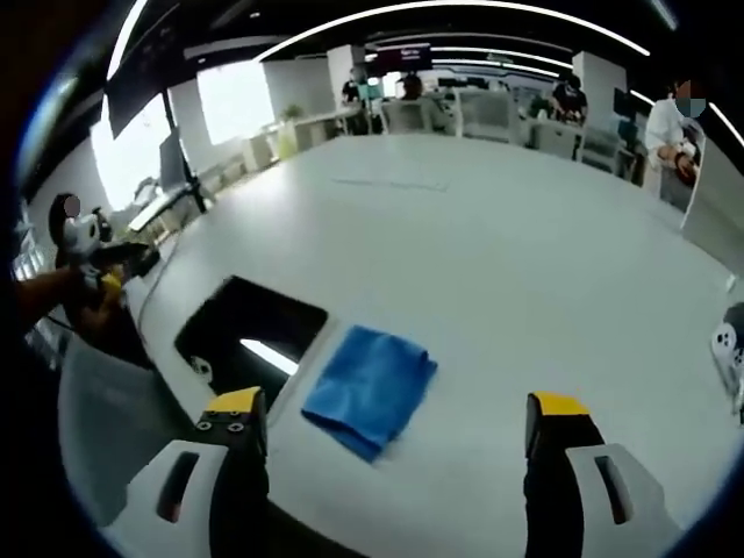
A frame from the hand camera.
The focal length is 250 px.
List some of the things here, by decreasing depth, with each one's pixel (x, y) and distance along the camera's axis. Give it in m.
green plant: [292, 112]; 3.352 m
office chair: [399, 116]; 1.861 m
green plant: [538, 102]; 1.846 m
office chair: [483, 114]; 1.396 m
black tablet: [247, 334]; 0.266 m
blue cloth: [372, 386]; 0.198 m

